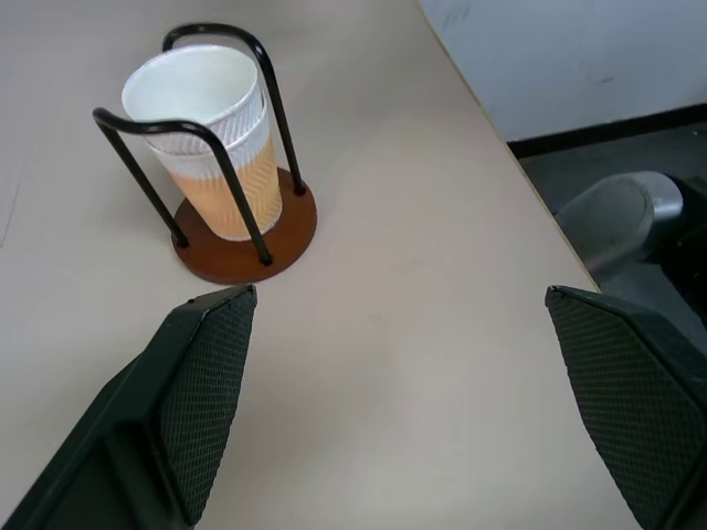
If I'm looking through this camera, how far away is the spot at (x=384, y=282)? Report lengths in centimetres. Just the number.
29.6

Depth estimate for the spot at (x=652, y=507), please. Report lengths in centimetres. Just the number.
6.7

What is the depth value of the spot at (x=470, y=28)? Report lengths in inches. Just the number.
33.8

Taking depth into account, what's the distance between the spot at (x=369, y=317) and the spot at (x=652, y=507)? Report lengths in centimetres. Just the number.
21.9

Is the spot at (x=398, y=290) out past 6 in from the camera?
Yes

